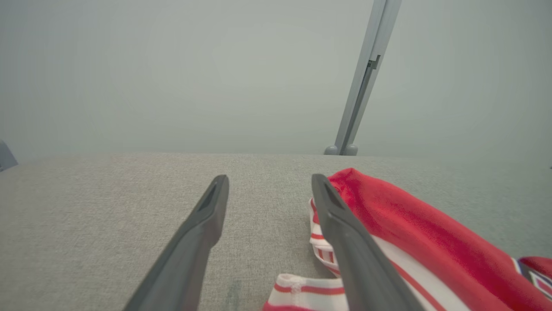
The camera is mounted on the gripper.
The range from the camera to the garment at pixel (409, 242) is 0.135 metres.
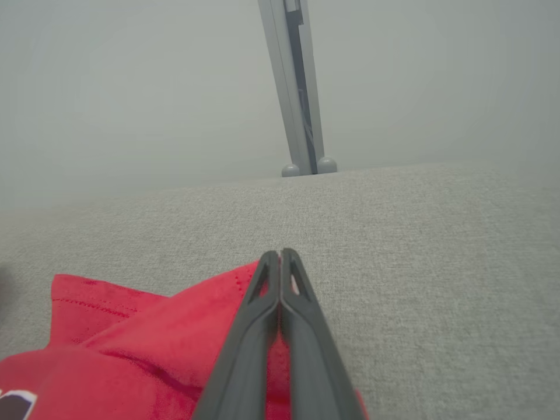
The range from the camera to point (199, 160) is 0.636 metres.
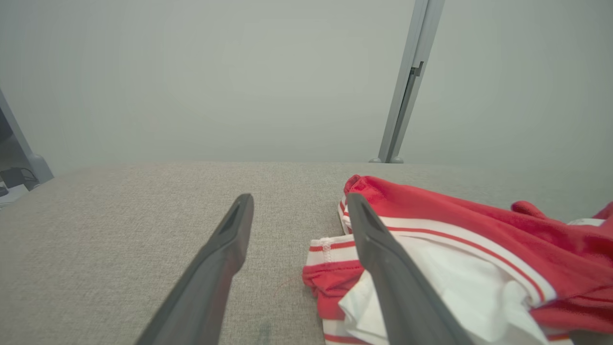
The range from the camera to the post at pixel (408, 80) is 0.623 metres.
